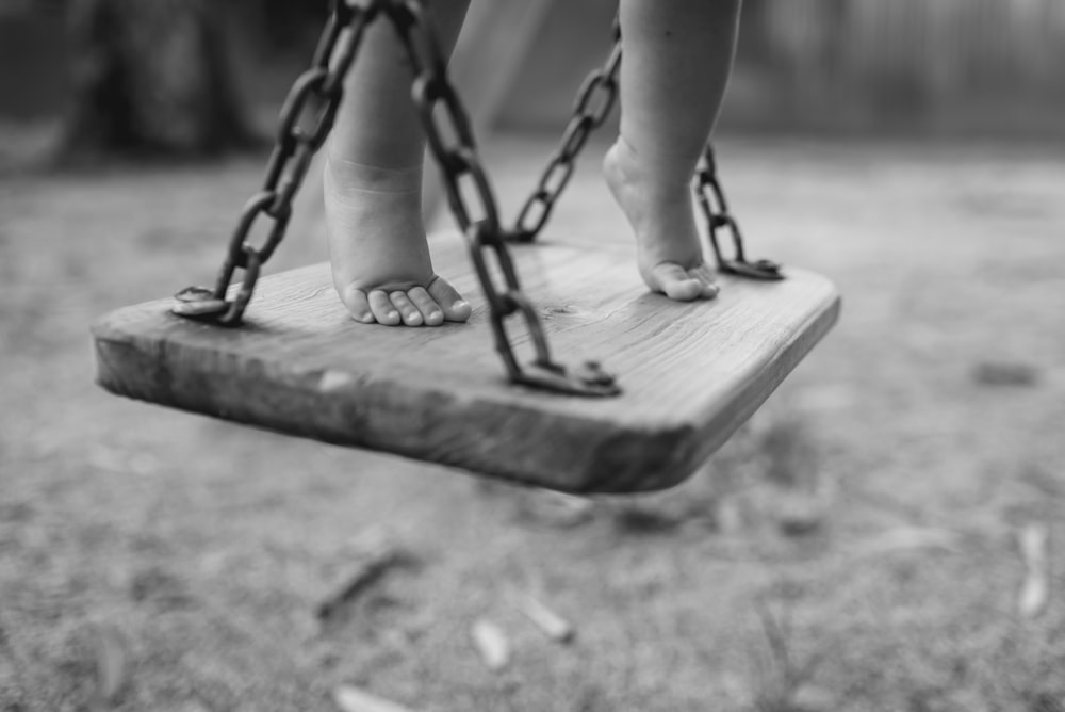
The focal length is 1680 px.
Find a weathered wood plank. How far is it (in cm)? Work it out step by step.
Pixel: (465, 368)
Opposite edges: (98, 368), (812, 346)
Apparent size = sqrt((812 - 98)**2 + (368 - 346)**2) = 714 px
Physical size ~ 43.0 cm
Distance = focal length * physical size / apparent size = 1680 * 43.0 / 714 = 101.2 cm
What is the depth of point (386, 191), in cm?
116.9
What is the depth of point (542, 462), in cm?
93.2
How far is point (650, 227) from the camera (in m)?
1.28
